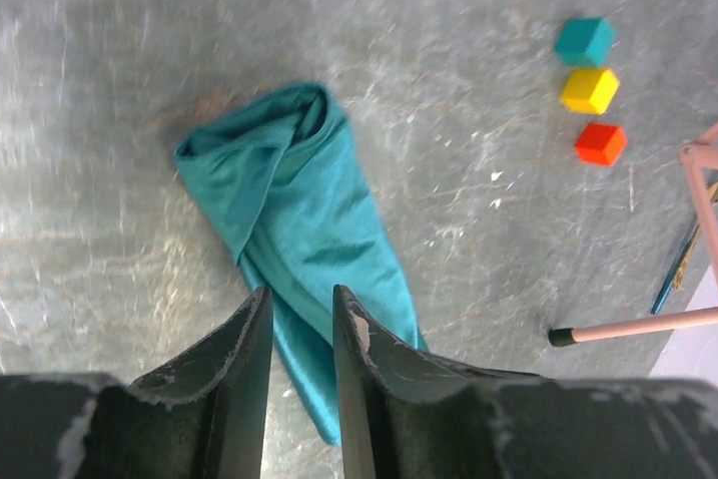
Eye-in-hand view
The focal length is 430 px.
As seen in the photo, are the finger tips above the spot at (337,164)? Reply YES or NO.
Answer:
NO
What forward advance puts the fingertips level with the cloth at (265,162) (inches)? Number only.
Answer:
2.9
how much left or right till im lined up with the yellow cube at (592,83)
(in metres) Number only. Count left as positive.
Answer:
-0.218
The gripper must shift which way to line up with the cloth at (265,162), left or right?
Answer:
left
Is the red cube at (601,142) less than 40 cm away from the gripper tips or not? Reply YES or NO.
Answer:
YES
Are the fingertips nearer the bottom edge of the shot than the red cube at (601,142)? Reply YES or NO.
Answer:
YES
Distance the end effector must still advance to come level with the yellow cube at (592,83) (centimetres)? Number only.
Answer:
21.3
